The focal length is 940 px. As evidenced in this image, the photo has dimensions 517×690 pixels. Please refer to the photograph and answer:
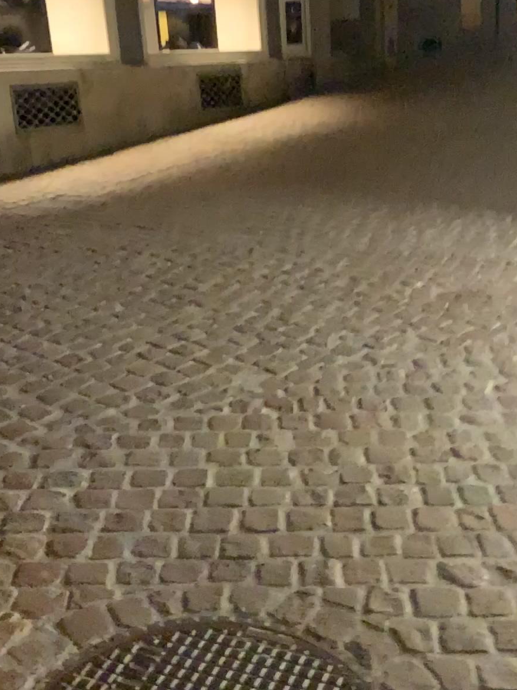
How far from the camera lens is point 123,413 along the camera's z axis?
2.82m

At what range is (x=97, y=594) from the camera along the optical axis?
6.66 ft

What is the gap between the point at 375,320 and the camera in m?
3.52

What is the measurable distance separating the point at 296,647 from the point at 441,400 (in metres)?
1.19

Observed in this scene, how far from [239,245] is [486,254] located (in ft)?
3.76

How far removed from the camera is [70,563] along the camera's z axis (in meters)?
2.13

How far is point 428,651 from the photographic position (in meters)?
1.84

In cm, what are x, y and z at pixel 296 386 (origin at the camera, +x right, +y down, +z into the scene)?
(12, 13, 297)

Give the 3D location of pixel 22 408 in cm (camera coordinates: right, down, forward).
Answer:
(-71, 19, 287)

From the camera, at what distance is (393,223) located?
4.79 metres

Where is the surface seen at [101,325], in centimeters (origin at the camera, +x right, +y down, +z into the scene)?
(-58, -7, 353)

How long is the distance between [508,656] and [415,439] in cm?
89

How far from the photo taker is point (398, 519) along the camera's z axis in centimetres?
227

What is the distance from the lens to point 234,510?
2.32 meters

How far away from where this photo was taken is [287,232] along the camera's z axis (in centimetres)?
466
